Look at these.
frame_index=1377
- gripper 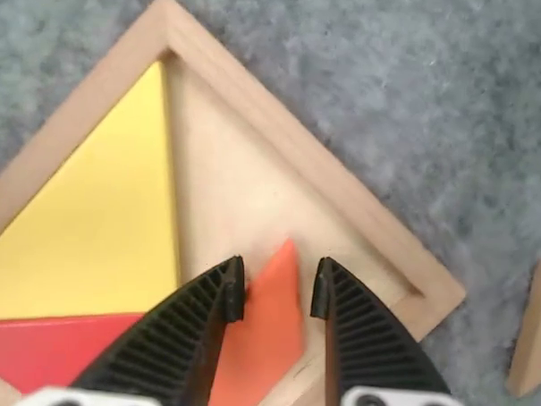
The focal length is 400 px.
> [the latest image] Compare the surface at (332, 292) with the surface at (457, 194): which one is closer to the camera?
the surface at (332, 292)
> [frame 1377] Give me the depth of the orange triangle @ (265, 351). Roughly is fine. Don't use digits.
one hundred thirty millimetres
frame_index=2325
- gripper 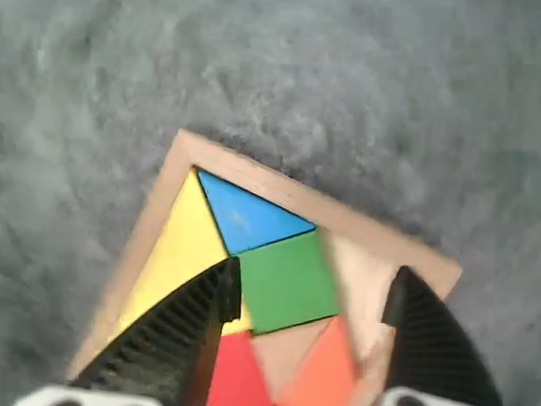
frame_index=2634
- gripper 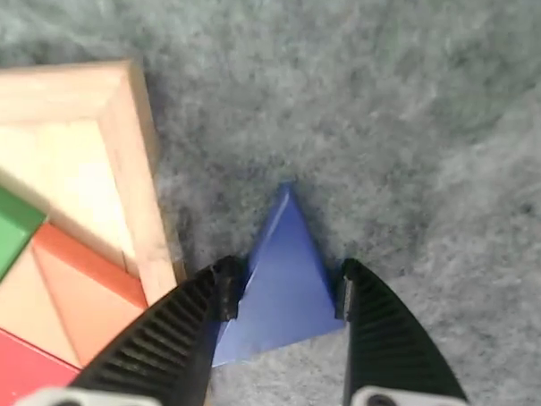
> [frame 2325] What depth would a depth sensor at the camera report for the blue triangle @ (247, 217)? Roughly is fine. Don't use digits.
one hundred fifty-seven millimetres
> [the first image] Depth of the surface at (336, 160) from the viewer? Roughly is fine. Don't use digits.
one hundred eighteen millimetres
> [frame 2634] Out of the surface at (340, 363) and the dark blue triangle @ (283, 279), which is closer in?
the dark blue triangle @ (283, 279)
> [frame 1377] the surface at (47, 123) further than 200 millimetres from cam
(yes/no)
no
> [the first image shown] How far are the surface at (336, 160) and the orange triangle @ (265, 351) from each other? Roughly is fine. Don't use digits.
sixty-four millimetres
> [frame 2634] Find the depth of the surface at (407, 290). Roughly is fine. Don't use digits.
one hundred twenty-two millimetres
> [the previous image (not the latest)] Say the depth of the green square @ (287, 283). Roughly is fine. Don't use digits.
one hundred sixty-two millimetres
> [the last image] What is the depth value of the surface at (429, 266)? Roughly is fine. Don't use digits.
one hundred eighteen millimetres
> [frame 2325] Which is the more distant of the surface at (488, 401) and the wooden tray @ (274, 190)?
the wooden tray @ (274, 190)
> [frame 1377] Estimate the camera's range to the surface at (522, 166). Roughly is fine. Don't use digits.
one hundred twenty-nine millimetres
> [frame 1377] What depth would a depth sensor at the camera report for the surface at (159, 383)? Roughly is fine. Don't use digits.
seventy-nine millimetres
